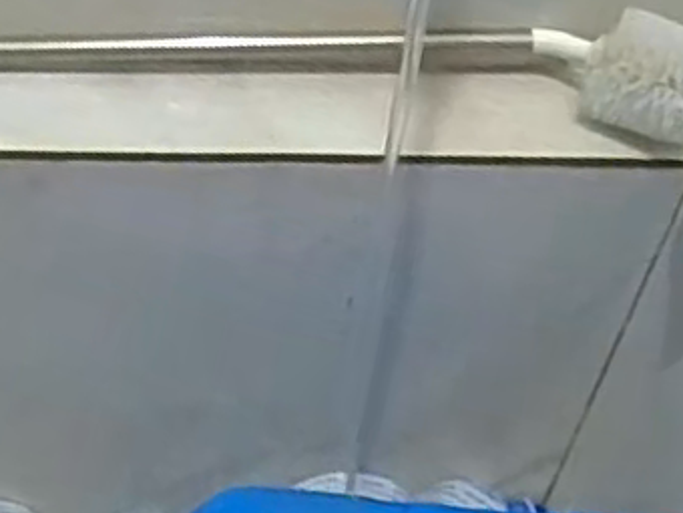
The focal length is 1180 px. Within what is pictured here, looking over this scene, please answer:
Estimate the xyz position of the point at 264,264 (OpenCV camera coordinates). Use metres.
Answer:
(-0.051, 0.005, 0.776)

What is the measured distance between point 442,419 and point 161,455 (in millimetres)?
218

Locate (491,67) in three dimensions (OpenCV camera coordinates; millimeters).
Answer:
(95, -122, 754)

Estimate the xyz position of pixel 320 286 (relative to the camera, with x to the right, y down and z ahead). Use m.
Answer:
(-0.015, 0.019, 0.785)

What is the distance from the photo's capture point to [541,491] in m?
0.964

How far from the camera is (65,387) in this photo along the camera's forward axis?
0.850 metres

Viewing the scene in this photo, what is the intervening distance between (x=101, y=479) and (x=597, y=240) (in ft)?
1.345

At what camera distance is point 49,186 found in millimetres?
723

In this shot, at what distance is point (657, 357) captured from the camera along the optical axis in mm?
796

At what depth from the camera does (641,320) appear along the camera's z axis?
823 millimetres

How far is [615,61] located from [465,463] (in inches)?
15.07

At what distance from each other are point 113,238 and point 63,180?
0.057 m

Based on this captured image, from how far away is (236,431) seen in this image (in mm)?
873

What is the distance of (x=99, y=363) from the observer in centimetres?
83.6

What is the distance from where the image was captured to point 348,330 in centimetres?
80.6

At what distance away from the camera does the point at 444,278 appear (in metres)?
0.845
